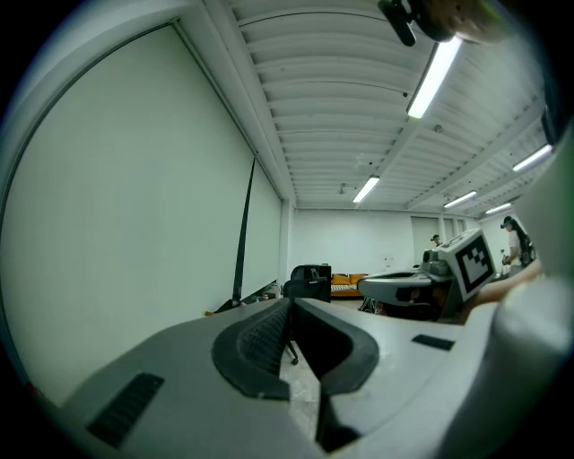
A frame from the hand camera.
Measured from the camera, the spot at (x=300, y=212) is 4.44 m away.
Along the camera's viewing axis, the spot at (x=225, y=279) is 1.25 m out.
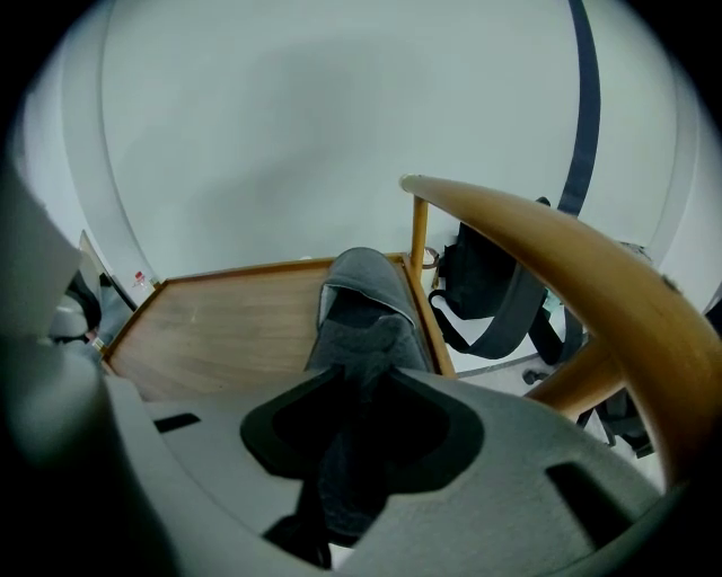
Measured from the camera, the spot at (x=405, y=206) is 0.44 m away.
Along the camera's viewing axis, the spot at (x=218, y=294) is 0.27 m out.
